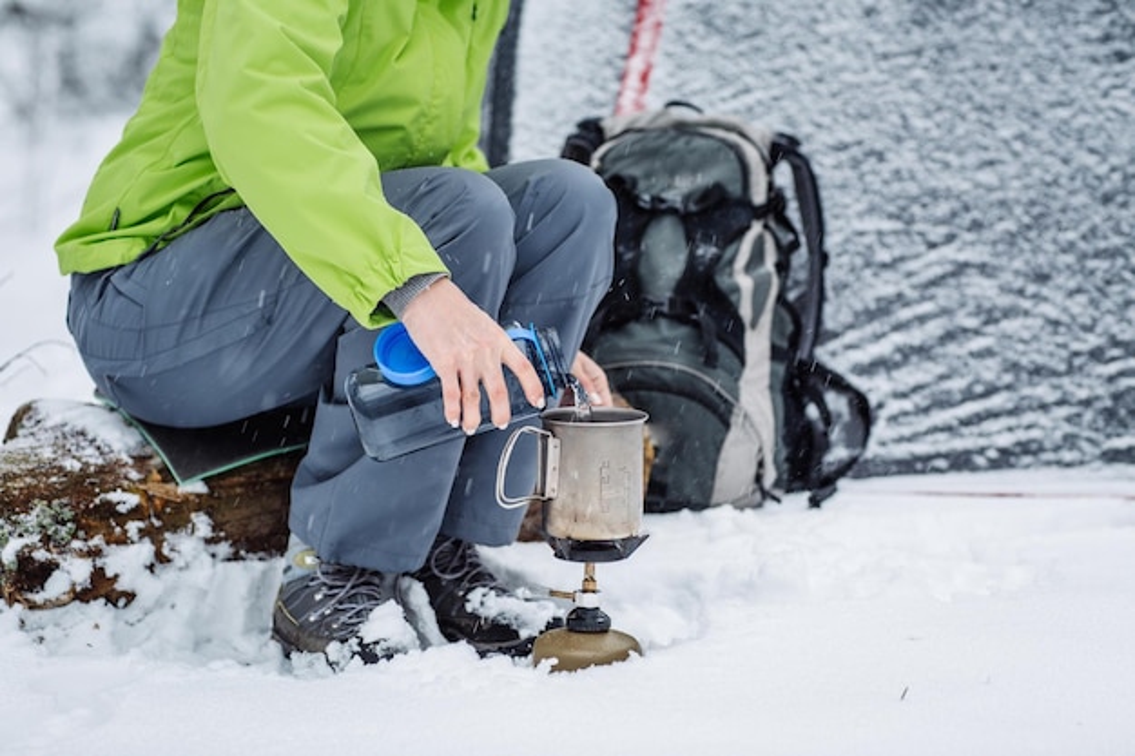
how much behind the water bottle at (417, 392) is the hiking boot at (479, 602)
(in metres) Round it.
0.2 metres

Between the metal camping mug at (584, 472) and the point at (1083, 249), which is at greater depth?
the point at (1083, 249)

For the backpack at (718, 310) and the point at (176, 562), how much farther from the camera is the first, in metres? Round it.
0.5 metres

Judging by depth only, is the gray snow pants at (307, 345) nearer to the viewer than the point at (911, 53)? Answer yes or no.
yes

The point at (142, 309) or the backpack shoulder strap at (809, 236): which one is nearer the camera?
the point at (142, 309)

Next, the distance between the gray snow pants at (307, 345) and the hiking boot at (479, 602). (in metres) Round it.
0.3 metres

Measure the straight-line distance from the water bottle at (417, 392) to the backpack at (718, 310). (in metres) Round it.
0.9 metres

